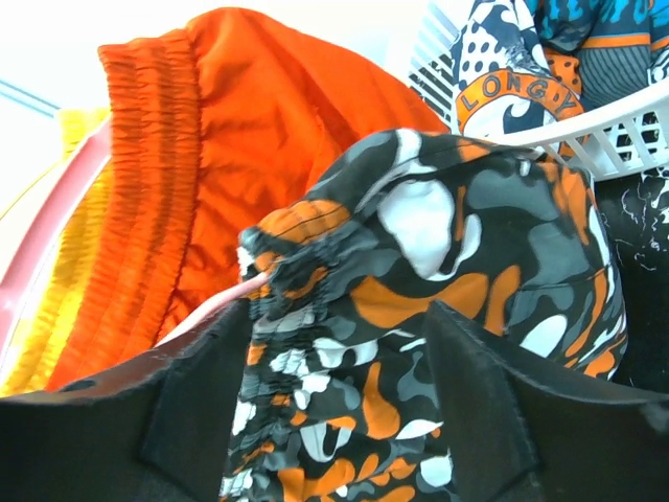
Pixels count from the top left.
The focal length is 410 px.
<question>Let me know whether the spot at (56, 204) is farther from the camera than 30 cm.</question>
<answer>nope</answer>
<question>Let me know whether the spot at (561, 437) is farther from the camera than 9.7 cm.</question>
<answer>nope</answer>
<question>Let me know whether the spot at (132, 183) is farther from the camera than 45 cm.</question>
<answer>nope</answer>
